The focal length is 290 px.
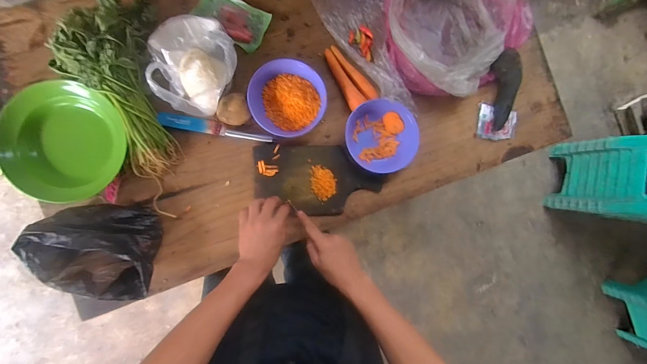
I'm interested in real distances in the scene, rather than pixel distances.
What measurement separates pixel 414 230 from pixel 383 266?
25.5cm

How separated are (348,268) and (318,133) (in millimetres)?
282

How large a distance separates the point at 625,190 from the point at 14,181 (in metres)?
2.255

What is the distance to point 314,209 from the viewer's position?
58.4cm

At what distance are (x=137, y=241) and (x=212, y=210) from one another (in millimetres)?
133

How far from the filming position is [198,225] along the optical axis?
564 millimetres

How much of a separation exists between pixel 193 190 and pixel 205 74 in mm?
222

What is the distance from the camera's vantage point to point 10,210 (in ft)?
4.046

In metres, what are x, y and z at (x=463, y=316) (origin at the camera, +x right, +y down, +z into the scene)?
(0.812, 0.778, 1.666)

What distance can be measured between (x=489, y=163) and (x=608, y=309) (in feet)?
7.602

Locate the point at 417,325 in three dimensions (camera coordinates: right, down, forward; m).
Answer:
(0.532, 0.807, 1.622)

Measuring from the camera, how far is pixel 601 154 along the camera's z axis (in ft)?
5.221

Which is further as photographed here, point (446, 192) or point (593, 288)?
point (593, 288)

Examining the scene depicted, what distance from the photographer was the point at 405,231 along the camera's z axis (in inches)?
60.90

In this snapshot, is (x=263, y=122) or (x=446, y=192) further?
(x=446, y=192)

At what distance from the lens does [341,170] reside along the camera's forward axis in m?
0.604

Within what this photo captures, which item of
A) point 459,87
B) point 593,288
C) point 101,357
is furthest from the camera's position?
point 593,288

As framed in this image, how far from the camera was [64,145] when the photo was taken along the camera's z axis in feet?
1.790

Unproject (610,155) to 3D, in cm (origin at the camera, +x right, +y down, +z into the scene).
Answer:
(153.9, -14.0, 154.2)

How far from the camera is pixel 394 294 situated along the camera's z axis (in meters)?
1.579

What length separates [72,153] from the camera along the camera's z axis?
0.551 m

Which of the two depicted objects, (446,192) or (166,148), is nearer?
(166,148)

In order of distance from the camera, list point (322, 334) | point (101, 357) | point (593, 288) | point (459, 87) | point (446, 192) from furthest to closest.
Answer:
1. point (593, 288)
2. point (446, 192)
3. point (101, 357)
4. point (459, 87)
5. point (322, 334)
